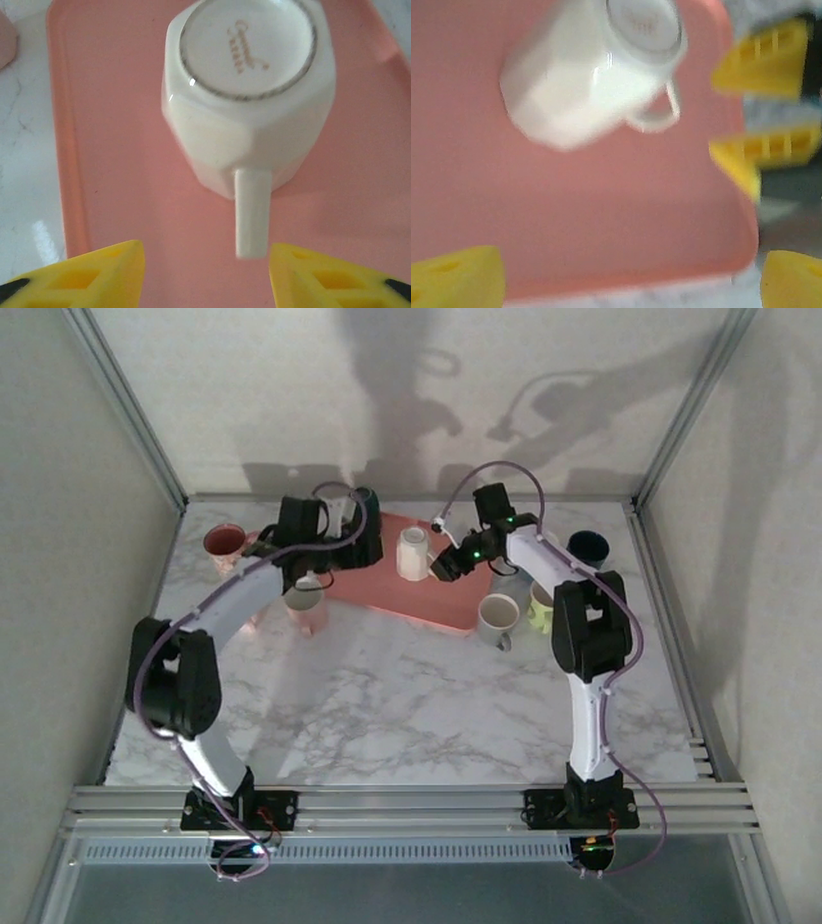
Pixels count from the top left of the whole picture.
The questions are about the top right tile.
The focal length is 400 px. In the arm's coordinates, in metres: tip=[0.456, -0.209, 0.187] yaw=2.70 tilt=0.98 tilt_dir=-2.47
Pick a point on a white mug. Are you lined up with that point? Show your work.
White mug: at (596, 60)
Where the gripper would land, going straight down: (475, 271)
Offset right in the image ≈ 0.021 m
Offset up in the image ≈ 0.096 m
Image right, in the arm's axes = (cos(yaw), sin(yaw)) = (cos(2.70), sin(2.70)) = (-0.904, 0.427)
Image up, in the arm's axes = (-sin(yaw), cos(yaw)) = (-0.427, -0.904)
Move = offset right * image right + offset up * image up = 0.021 * (-0.904, 0.427) + 0.096 * (-0.427, -0.904) = (-0.060, -0.078) m
New position = tip + move = (0.456, -0.209) + (-0.060, -0.078) = (0.396, -0.287) m
Length of the move = sqrt((-0.060)^2 + (-0.078)^2) = 0.098 m
Lined up (within 0.02 m)? 0.098 >= 0.02, so no
